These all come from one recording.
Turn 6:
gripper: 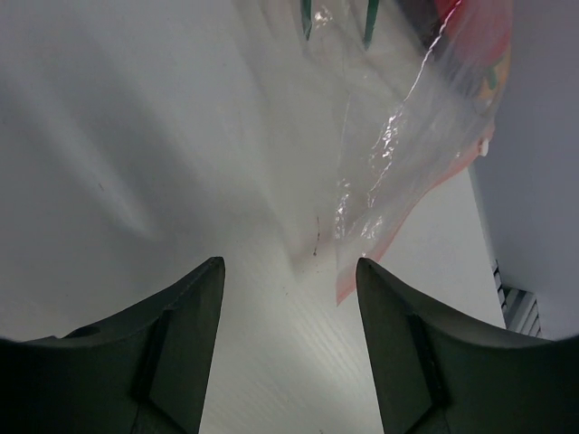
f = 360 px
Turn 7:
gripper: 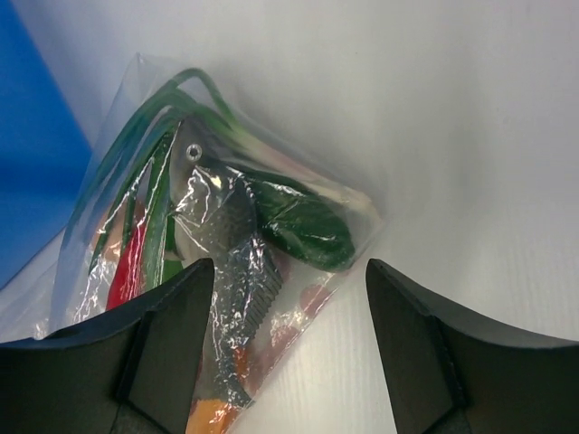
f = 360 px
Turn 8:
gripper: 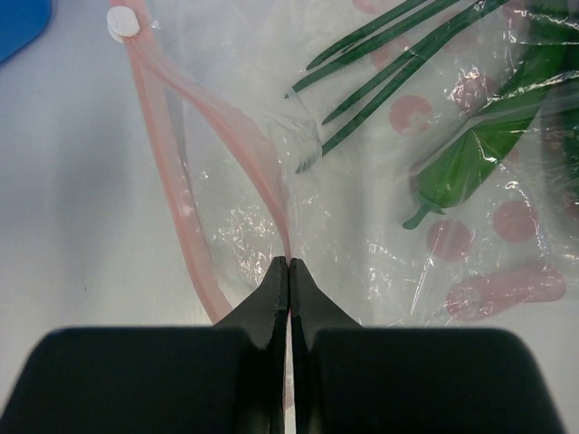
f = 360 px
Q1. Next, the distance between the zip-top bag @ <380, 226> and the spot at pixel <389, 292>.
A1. 0.040 m

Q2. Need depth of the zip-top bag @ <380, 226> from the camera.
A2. 0.217 m

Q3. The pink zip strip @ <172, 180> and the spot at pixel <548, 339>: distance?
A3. 0.255 m

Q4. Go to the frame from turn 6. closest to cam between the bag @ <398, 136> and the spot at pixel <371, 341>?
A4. the spot at pixel <371, 341>

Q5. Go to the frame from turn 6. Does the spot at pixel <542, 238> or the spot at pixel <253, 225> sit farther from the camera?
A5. the spot at pixel <542, 238>

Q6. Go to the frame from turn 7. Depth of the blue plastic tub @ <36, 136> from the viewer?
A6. 0.285 m

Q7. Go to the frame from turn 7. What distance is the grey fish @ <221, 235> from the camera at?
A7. 0.225 m

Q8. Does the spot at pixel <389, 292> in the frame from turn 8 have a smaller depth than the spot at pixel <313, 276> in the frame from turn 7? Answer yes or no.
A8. yes

